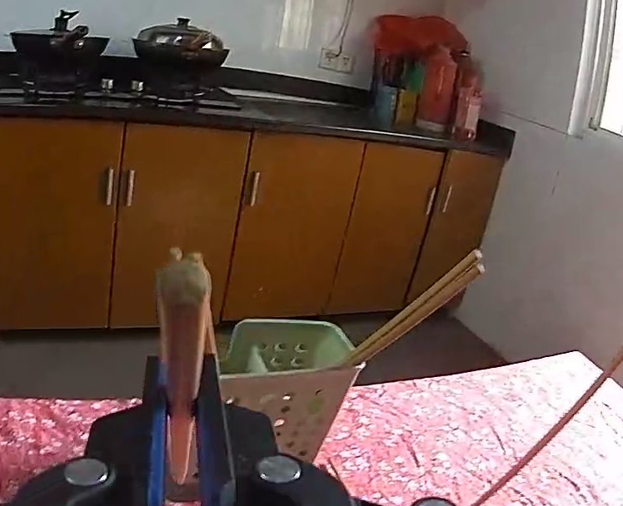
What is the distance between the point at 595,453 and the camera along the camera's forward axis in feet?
1.817

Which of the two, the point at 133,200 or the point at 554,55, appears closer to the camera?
the point at 133,200

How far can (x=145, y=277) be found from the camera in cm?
146.8

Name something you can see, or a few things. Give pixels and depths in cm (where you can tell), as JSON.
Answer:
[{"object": "wooden chopstick", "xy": [181, 319]}, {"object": "pale green perforated utensil holder", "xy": [286, 387], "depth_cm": 34.8}]

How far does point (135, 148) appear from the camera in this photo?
128.6 centimetres

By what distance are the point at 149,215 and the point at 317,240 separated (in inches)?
22.69

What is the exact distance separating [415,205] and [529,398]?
1.255 m

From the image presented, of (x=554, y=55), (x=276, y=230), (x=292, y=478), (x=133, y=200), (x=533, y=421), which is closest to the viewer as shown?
(x=292, y=478)

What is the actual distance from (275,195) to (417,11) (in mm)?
1284

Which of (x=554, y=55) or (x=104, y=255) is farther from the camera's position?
(x=554, y=55)

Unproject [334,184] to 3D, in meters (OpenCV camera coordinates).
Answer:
(0.077, -0.219, 1.646)

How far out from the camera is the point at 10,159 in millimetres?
1126

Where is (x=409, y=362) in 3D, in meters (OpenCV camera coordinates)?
(0.365, 0.388, 1.810)

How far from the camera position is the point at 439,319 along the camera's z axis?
7.192 feet

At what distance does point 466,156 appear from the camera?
187.8 centimetres

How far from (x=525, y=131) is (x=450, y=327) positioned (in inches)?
34.34

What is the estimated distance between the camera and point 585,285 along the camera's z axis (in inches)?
66.57

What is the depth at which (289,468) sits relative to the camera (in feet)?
0.268
